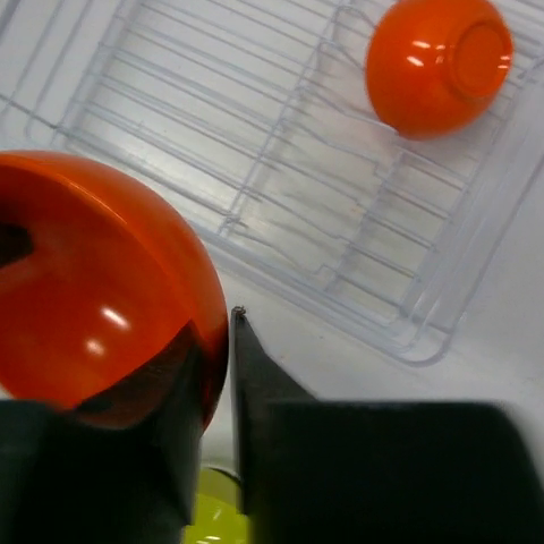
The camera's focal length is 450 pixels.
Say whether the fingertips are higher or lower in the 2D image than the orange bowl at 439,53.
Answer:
Lower.
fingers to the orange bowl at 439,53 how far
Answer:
About 265 mm.
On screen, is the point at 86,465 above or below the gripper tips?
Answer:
Below.
